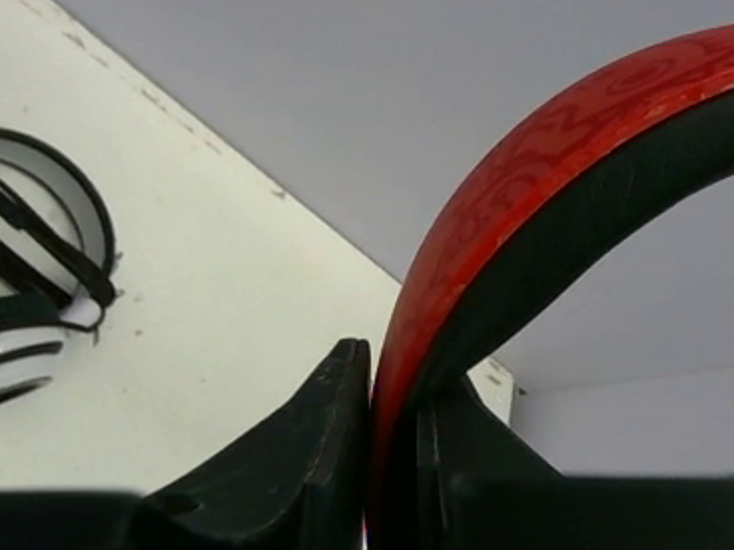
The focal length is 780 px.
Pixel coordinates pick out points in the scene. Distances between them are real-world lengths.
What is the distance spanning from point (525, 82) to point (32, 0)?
38.4cm

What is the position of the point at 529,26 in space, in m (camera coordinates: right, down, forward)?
(0.117, -0.178, 0.548)

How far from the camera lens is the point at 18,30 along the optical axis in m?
0.599

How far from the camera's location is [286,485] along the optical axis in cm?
8.2

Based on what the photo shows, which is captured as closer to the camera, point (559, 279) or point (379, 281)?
point (559, 279)

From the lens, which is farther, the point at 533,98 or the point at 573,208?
the point at 533,98

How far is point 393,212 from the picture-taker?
30.47 inches

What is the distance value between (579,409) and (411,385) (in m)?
0.947

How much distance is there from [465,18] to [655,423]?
1.918ft

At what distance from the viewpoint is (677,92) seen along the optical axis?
0.091m

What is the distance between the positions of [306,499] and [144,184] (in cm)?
61.4

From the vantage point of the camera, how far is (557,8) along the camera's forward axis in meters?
0.530

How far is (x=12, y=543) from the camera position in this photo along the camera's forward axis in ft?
0.112

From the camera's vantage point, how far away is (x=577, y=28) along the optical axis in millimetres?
541

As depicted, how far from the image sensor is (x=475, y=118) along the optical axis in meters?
0.639

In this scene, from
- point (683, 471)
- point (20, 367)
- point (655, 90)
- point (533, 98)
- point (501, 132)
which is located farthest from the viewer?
point (683, 471)

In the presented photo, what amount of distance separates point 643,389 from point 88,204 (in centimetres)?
68.7

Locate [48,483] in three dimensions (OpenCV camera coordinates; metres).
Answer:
(-0.216, 0.142, 0.548)

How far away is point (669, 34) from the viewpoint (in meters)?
0.526

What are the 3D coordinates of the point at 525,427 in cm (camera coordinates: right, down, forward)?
(21.5, 20.6, 104.2)

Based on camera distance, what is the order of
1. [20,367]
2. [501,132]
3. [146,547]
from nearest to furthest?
[146,547] → [20,367] → [501,132]

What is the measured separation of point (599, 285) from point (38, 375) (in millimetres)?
554

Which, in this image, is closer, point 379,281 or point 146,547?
point 146,547
